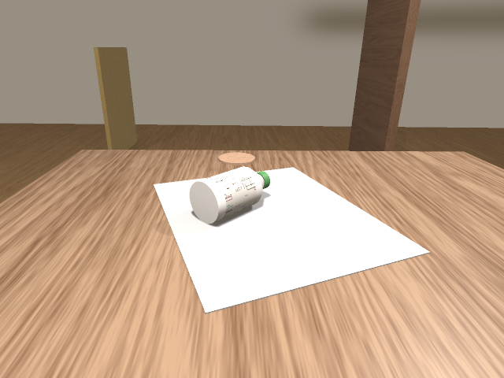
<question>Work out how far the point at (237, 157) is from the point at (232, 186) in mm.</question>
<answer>approximately 315 millimetres</answer>
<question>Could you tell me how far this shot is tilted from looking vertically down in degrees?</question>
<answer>approximately 68°</answer>
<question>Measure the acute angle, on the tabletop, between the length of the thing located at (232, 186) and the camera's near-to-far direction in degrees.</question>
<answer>approximately 42°</answer>
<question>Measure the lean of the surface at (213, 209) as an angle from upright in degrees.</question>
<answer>approximately 0°</answer>
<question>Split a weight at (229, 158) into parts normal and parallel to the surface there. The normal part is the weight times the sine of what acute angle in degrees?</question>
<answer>approximately 89°</answer>
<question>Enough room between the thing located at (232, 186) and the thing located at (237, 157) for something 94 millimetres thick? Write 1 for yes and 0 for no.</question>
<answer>1</answer>
